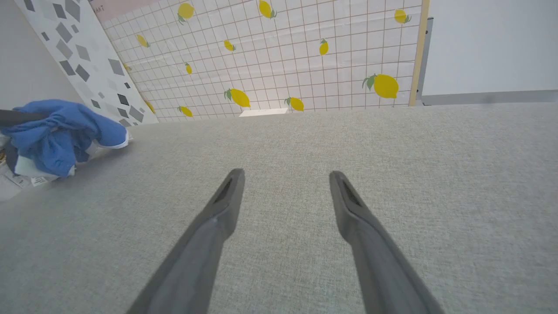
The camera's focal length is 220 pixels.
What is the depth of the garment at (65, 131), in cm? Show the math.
Actual span: about 10.9 cm
Edges: (45, 171), (80, 103)
Apparent span = sqrt((80 - 45)^2 + (171 - 103)^2) = 76 px
Distance from the camera = focal length * actual span / apparent span = 220 * 10.9 / 76 = 31.6 cm
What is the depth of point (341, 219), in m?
0.086
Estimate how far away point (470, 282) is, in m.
0.124
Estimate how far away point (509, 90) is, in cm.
78.1
